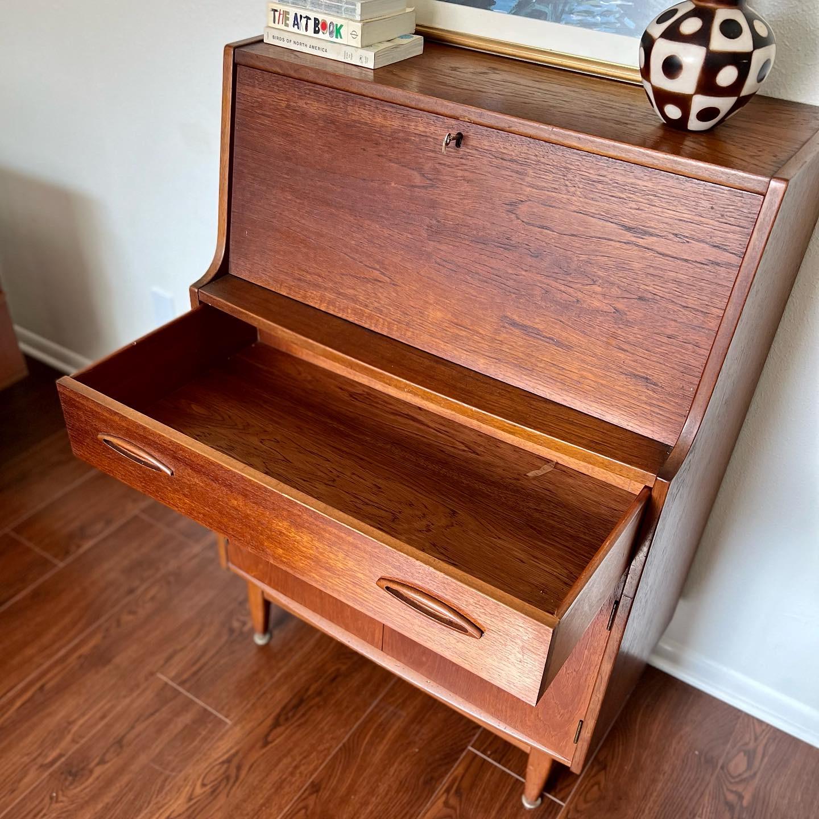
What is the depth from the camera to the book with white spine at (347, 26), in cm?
106.2
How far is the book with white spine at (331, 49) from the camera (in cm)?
107.2
